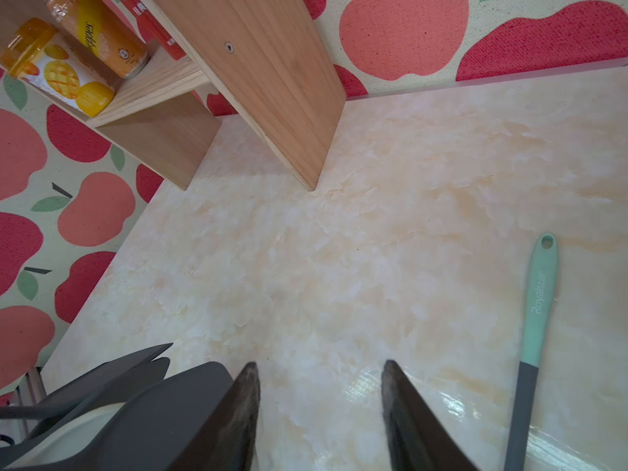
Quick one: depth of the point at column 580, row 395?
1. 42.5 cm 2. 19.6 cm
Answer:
2
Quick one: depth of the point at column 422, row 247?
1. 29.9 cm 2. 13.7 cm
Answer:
1
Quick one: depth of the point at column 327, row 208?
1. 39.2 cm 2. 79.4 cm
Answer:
1
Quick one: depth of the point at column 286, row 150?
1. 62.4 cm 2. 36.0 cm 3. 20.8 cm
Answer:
2
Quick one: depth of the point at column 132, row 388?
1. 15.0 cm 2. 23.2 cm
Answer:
2
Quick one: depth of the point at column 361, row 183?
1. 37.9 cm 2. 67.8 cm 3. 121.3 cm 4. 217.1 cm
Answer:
1
